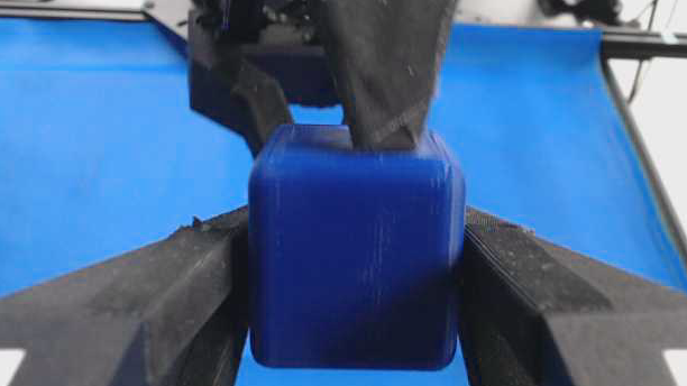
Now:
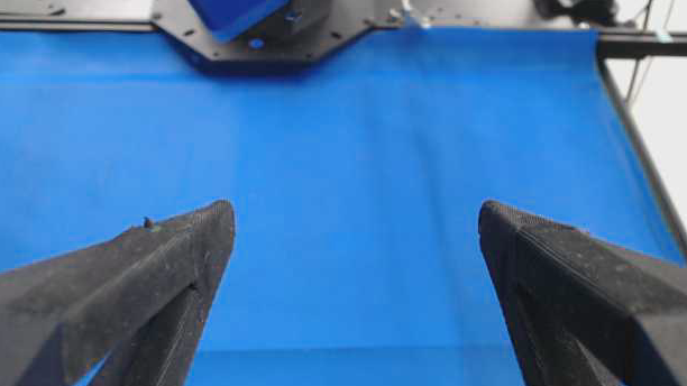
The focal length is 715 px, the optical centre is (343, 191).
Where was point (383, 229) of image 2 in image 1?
hidden
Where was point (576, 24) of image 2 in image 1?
[579, 22]
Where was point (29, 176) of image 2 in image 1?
[15, 170]
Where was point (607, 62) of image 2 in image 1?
[610, 61]
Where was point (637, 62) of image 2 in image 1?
[640, 62]
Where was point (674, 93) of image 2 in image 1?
[677, 96]
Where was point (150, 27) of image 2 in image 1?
[142, 16]
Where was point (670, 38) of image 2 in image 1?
[675, 40]
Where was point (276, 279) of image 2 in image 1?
hidden
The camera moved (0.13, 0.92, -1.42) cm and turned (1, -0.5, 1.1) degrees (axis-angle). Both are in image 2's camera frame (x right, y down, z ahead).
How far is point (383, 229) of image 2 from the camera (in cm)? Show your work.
In image 1: hidden, so can't triangulate
Estimated depth ≈ 50.8 cm
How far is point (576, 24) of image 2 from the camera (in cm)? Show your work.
In image 1: (579, 22)
Lens distortion: small
Without the rotation = (579, 22) rotated by (-1, 0.5, -1.1) degrees = (582, 30)
Disparity in x = 582 - 576 = 6 px, too small to triangulate
Estimated depth ≈ 70.3 cm
